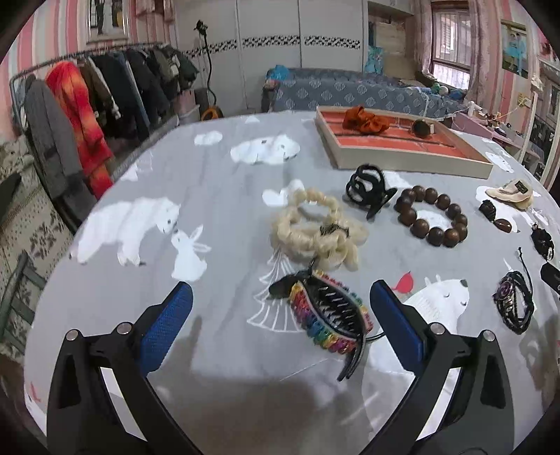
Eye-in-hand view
1. Quick one: depth of pixel (381, 79)? Answer in millimeters. Answer in a sentence.
I'd say 2536 mm.
2. At what distance from the camera does the cream braided scrunchie @ (314, 230) appear? Answer in millimeters. Tell me briefly.
Roughly 171 mm from the viewpoint.
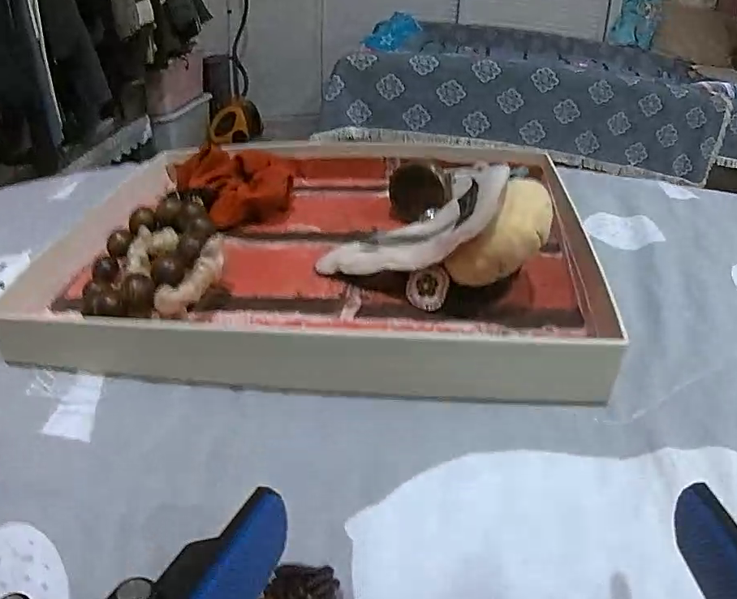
3. Quick one: depth of pixel (708, 75)? Answer in millimeters. Answer in a sentence.
I'd say 2379 mm.
4. At what distance from the camera does pixel (618, 572) appear? Answer in millimeters. Tell me briefly.
Roughly 129 mm from the viewpoint.
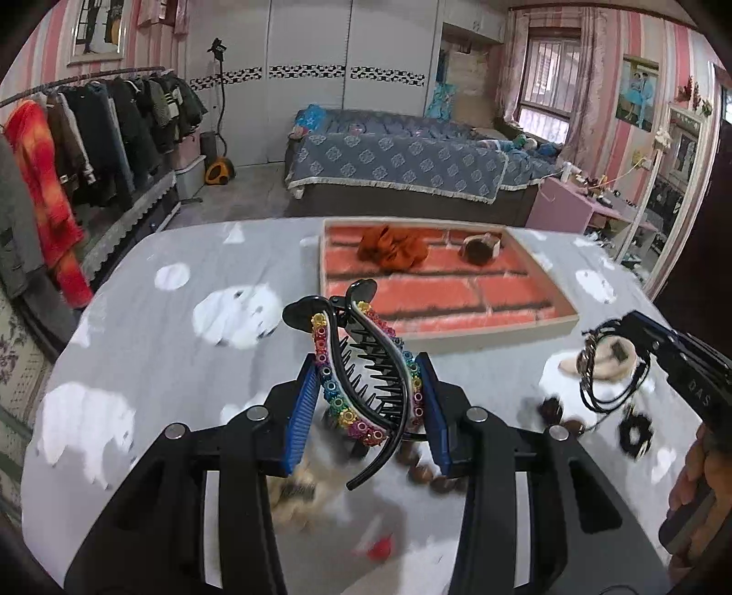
5. Quick one: depth of pixel (515, 294)? Answer in millimeters. Answer in a sentence.
I'd say 374 mm.
6. At what distance from the camera does the crumpled orange fabric scrunchie @ (391, 247) appear? Answer in millimeters. Tell me briefly.
Roughly 383 mm from the viewpoint.
